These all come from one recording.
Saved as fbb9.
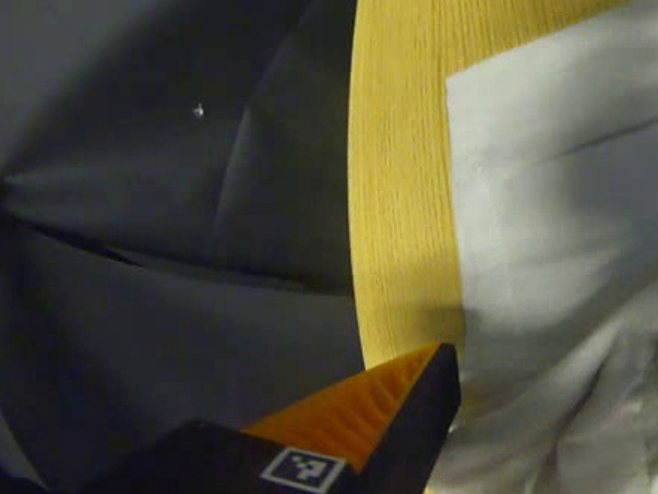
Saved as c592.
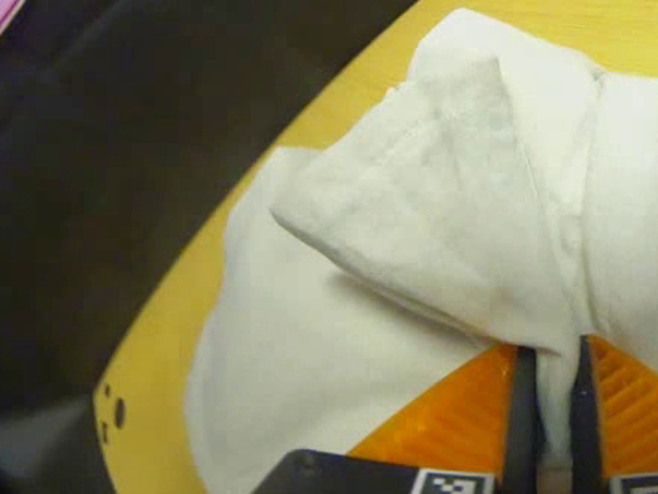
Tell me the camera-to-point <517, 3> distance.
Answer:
I'd say 14.1 inches.
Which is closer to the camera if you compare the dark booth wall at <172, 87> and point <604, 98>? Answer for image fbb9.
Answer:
Looks like point <604, 98>.
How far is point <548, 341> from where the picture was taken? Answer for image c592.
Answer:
4.7 inches, roughly.
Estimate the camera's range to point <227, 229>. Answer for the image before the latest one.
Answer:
22.7 inches, roughly.
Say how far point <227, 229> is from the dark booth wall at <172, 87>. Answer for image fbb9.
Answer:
My estimate is 7.6 inches.
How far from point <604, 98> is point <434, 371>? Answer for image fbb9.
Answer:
Approximately 5.1 inches.
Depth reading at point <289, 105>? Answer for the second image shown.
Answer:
The depth is 19.6 inches.
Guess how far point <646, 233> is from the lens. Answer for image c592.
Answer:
4.4 inches or so.
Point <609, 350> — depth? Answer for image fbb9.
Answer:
Depth: 5.2 inches.
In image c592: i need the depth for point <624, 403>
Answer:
Roughly 3.5 inches from the viewpoint.
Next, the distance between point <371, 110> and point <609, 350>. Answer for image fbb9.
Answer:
roughly 7.7 inches
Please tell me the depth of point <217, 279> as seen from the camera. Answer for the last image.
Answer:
I'd estimate 17.9 inches.
